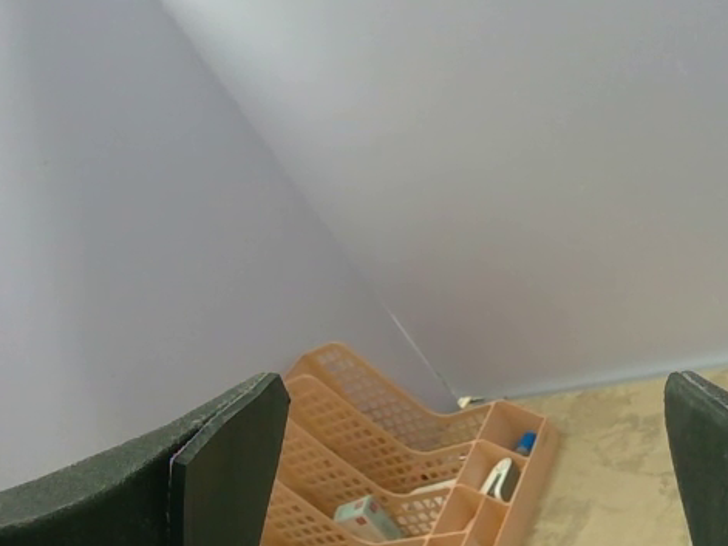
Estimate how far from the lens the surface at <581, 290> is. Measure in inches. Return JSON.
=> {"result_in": 36.1}
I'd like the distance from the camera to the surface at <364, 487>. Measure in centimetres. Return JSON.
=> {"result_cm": 92.0}
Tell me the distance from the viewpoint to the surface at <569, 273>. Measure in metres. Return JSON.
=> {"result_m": 0.915}
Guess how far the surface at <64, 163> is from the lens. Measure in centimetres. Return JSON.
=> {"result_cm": 94.8}
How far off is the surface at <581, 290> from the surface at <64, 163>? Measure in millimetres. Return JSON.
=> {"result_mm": 706}
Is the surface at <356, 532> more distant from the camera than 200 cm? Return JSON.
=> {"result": false}
